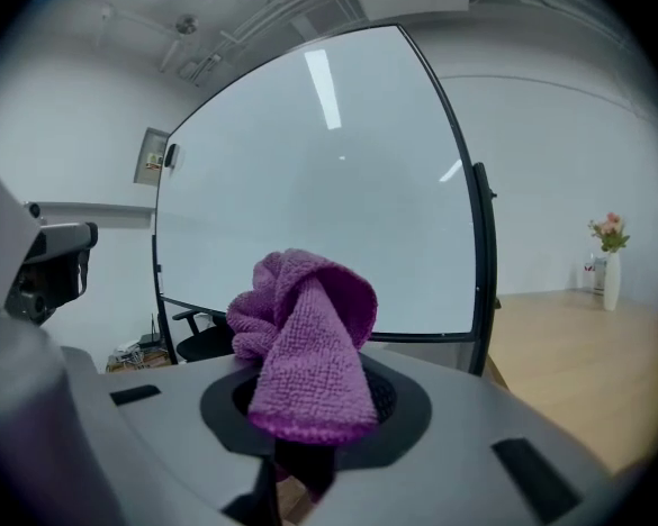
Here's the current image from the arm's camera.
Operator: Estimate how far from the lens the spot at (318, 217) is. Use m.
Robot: 0.348 meters
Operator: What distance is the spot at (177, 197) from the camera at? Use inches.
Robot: 20.9 inches
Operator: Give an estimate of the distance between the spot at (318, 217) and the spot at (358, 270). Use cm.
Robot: 13.7 centimeters
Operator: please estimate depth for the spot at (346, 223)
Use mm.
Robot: 330 millimeters
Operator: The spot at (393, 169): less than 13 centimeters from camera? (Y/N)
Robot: N
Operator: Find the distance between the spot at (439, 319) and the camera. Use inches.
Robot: 11.0 inches
